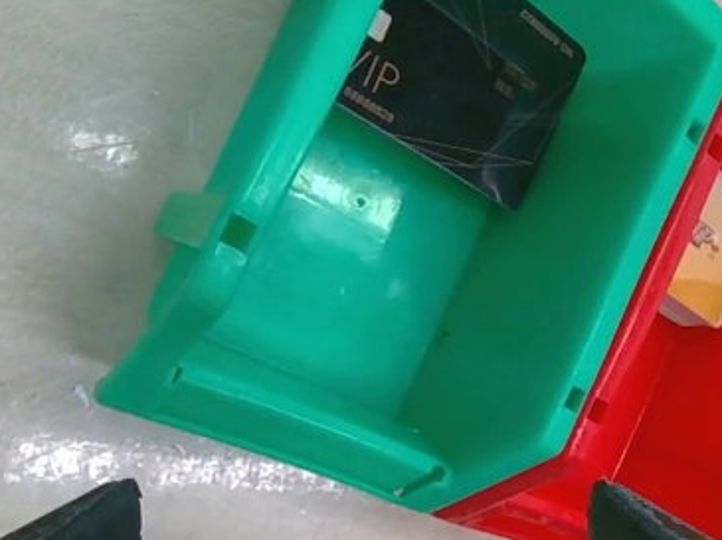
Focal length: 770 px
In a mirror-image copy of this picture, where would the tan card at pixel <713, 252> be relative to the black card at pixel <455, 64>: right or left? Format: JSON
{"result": "left"}

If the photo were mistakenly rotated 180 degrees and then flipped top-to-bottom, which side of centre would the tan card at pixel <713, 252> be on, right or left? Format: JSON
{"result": "left"}

